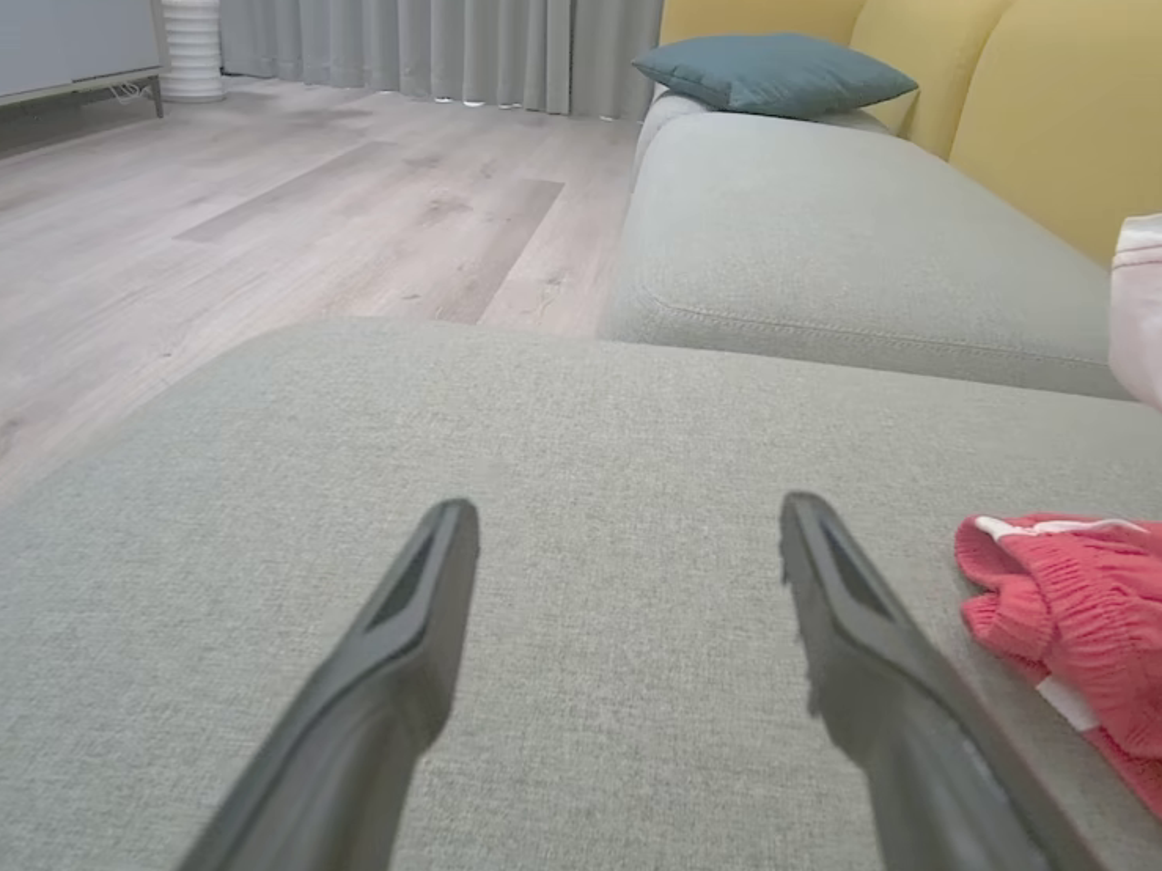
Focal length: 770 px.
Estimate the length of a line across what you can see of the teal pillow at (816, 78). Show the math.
Actual span: about 64.8 cm
Opposite edges: (636, 60), (916, 88)
Apparent span = sqrt((916 - 636)^2 + (88 - 60)^2) = 281 px
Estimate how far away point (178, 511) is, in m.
0.313
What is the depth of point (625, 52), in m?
3.479
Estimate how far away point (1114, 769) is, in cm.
23.2
